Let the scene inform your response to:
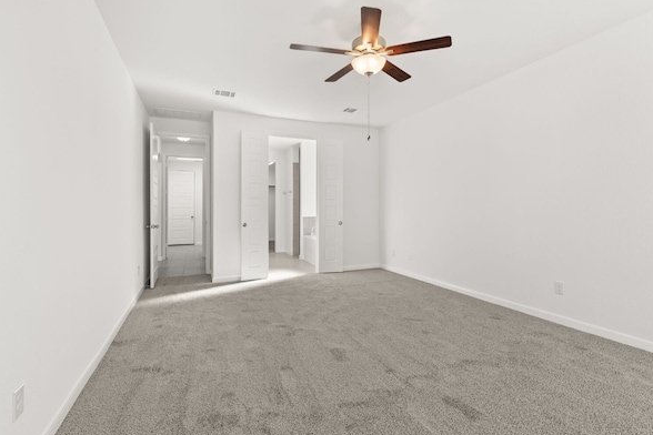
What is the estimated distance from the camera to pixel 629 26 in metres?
2.81

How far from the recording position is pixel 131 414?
1924 mm

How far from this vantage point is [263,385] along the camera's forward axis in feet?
7.28

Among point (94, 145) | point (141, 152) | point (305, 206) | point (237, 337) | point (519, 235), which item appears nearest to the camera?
point (94, 145)

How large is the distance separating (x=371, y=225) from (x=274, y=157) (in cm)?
378

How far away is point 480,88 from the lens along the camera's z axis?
14.1ft

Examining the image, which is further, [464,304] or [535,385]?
[464,304]

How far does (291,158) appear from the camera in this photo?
8492 millimetres

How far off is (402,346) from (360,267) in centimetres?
364

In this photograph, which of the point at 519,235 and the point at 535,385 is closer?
the point at 535,385

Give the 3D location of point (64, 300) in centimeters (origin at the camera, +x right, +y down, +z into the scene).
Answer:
(-149, 47, 197)

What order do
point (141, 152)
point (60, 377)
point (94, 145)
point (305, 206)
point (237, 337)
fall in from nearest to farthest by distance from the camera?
1. point (60, 377)
2. point (94, 145)
3. point (237, 337)
4. point (141, 152)
5. point (305, 206)

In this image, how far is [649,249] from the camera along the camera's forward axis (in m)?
2.71

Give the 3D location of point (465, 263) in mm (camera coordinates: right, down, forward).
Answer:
(1907, 629, 4560)

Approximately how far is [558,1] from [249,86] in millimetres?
3249

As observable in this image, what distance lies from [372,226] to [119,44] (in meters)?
4.76

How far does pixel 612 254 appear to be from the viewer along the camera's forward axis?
2.95 m

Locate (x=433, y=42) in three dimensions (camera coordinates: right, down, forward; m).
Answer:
(0.80, -1.30, 2.48)

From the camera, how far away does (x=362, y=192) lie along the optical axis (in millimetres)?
6498

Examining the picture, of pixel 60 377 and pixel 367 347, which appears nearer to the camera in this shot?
pixel 60 377

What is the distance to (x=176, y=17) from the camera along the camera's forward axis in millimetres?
2764

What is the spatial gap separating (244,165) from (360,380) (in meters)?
4.06

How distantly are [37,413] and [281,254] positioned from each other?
7.06 m
